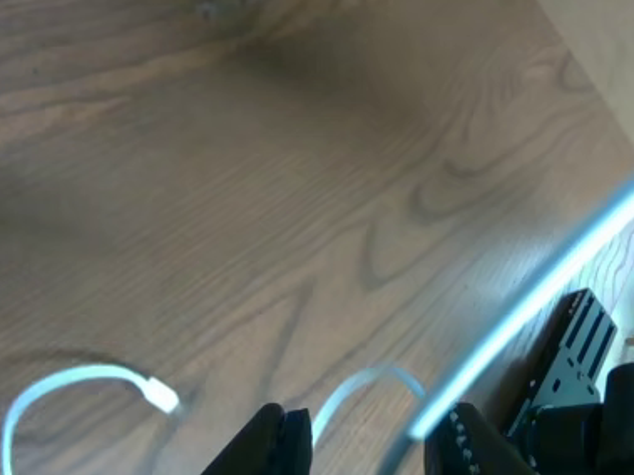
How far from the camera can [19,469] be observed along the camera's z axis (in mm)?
290

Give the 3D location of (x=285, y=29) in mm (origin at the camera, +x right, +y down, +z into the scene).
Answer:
(-27, -186, 492)

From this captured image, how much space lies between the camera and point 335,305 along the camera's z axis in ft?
1.381

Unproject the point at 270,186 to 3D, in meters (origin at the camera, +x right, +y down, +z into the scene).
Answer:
(-0.035, -0.039, 0.427)

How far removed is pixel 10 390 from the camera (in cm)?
29.9

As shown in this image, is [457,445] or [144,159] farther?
[144,159]

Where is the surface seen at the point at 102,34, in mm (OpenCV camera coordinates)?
(-150, -144, 399)

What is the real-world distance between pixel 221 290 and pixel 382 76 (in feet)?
0.941

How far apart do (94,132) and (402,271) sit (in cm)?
25.8

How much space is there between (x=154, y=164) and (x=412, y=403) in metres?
0.263

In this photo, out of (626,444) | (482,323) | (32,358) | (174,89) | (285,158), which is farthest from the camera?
(482,323)

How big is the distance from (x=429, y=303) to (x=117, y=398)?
0.261 m

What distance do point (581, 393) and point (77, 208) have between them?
456mm

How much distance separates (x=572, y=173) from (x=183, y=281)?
0.528 meters

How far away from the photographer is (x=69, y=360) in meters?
0.318

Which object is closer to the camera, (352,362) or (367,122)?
(352,362)

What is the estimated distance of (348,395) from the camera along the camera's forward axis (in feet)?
1.309

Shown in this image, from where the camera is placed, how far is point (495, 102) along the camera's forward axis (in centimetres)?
63.0

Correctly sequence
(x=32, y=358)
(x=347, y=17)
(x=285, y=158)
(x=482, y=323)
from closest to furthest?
1. (x=32, y=358)
2. (x=285, y=158)
3. (x=482, y=323)
4. (x=347, y=17)

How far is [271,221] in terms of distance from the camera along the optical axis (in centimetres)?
41.7

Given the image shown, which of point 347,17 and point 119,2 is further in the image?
point 347,17

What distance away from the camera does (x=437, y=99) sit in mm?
574

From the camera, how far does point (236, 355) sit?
36.8 centimetres
